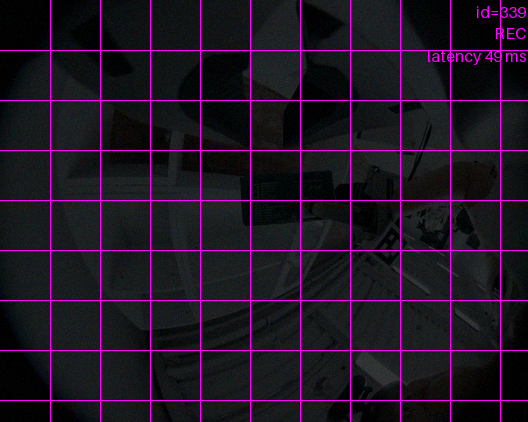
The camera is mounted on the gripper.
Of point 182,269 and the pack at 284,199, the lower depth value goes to the pack at 284,199.
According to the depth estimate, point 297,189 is eight inches from the camera.
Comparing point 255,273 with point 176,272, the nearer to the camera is point 176,272.
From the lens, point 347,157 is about twenty-one inches away.
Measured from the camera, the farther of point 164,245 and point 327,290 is point 327,290.
